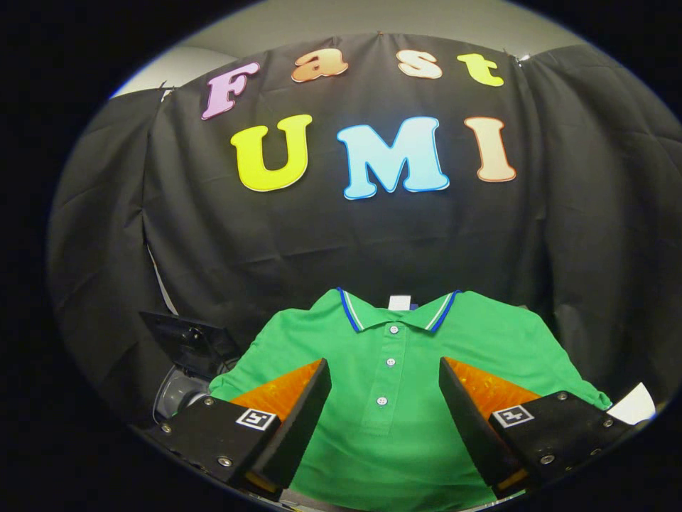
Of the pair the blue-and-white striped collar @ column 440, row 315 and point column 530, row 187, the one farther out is point column 530, row 187.
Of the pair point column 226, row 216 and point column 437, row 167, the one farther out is point column 226, row 216.
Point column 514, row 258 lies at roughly 69.2 cm from the camera.
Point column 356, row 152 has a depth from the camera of 72.1 cm.
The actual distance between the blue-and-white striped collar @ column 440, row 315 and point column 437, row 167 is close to 63.1 cm.
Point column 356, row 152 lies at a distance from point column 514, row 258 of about 72.6 cm.
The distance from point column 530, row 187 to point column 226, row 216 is 113.9 cm.
